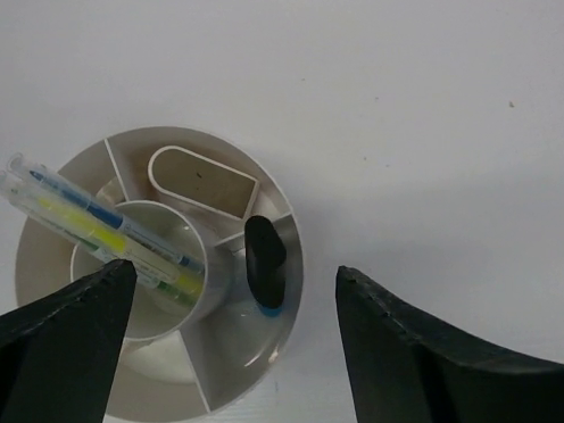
true distance the spot at pixel (514, 233) to the spot at pixel (408, 139): 9.5 cm
the spot at pixel (546, 79) depth value: 32.5 cm
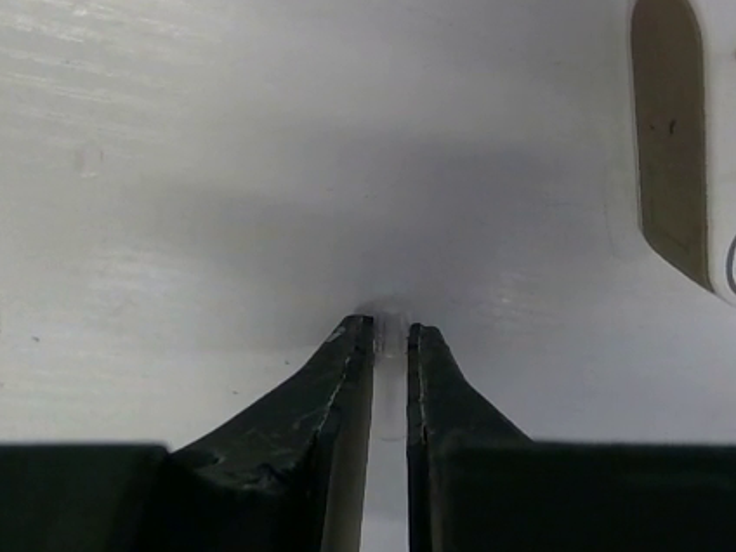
true distance the spot at pixel (394, 405) to the spot at pixel (290, 434): 1.7 cm
the spot at pixel (193, 99) depth value: 12.5 cm
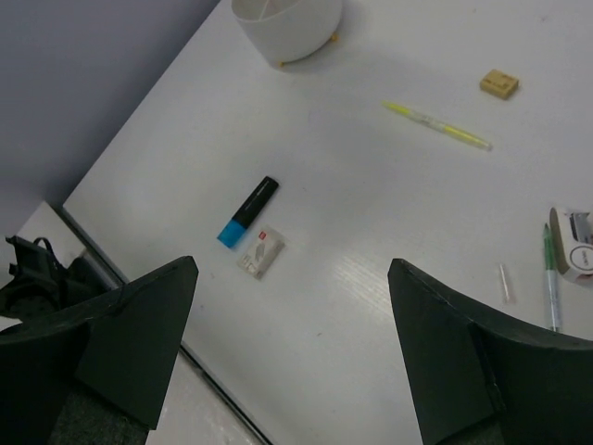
true distance the spot at pixel (575, 243) to the spot at pixel (256, 244): 31.4 cm
the spot at pixel (184, 142) depth value: 59.1 cm
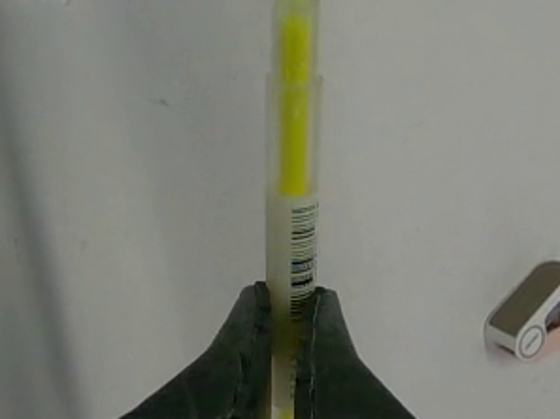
true distance the spot at pixel (66, 76) to the spot at pixel (528, 346): 30.3 cm
the spot at pixel (66, 76) depth value: 32.0 cm
